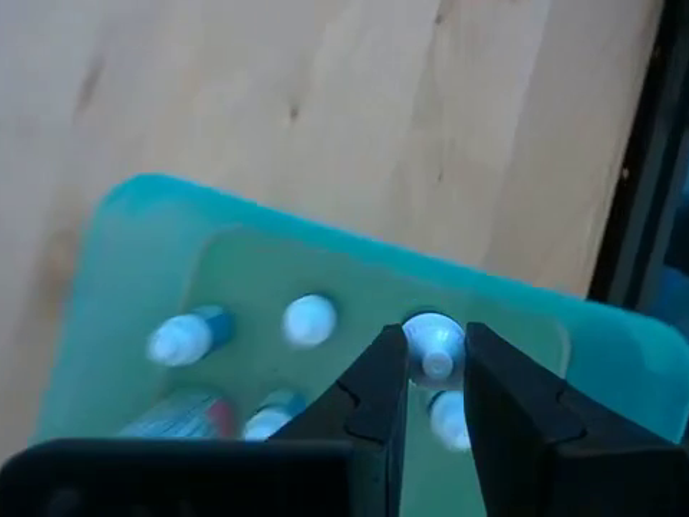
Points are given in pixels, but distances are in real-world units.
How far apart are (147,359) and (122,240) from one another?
0.052m

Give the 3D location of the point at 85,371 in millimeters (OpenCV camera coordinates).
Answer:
(-110, 48, 204)

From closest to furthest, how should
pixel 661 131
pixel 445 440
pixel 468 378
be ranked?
pixel 468 378 < pixel 445 440 < pixel 661 131

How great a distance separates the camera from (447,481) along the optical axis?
198 mm

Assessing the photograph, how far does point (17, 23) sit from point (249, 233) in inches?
5.26

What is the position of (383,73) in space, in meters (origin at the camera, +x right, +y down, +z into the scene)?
(0.018, -0.081, 0.203)

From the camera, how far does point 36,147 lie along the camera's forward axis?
207mm

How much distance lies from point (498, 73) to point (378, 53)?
0.177ft

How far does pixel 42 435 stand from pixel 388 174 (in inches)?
7.29

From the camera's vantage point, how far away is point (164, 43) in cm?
20.6

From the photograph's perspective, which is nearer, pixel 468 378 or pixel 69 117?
pixel 468 378

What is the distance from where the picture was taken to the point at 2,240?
20.7 centimetres

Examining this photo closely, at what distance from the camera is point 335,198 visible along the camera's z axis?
0.664 ft

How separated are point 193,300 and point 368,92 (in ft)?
0.385

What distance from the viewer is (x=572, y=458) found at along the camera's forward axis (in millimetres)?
48

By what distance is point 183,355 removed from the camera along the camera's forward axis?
16.1 cm

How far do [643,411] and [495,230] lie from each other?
0.294 feet

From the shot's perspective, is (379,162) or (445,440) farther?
(379,162)

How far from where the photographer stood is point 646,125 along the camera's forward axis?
200 mm

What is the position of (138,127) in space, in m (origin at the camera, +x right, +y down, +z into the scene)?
(-0.088, -0.056, 0.206)

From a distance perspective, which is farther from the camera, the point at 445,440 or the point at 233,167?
the point at 233,167

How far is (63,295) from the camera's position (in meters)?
0.205

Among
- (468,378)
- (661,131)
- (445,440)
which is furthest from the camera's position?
(661,131)
